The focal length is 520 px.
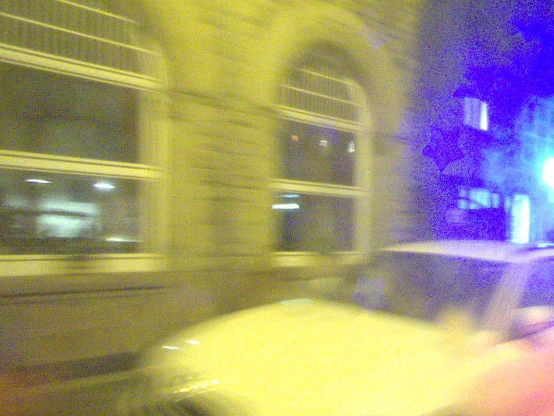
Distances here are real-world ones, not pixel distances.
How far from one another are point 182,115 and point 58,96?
121cm

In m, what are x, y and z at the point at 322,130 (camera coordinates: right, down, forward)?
(0.79, -1.28, 8.98)

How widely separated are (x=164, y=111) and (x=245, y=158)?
1025mm

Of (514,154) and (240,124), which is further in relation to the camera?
(514,154)

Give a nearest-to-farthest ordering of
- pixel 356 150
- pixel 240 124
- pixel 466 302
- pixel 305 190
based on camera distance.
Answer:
pixel 466 302 → pixel 240 124 → pixel 305 190 → pixel 356 150

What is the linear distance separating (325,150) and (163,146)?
3.81 meters

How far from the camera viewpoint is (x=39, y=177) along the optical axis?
5194mm

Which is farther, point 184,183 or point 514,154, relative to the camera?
point 514,154

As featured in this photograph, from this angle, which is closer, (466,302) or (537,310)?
(466,302)

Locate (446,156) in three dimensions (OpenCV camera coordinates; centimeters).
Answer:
(560, -163, 1683)

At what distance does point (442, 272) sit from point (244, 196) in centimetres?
281

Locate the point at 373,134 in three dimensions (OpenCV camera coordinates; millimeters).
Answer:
(1460, -1060, 7769)

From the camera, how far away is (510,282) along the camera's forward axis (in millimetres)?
3076

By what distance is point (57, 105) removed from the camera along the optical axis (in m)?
5.27

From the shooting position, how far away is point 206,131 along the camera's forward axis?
5.84 meters

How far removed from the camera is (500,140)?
61.8ft

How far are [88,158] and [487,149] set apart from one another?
52.6ft

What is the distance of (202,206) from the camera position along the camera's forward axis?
19.0ft

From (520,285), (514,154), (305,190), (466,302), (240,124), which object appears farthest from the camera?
(514,154)

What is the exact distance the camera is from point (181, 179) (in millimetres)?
5706

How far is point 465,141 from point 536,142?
12.1ft

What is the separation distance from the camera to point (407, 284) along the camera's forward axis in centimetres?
450

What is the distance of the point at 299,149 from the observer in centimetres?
980
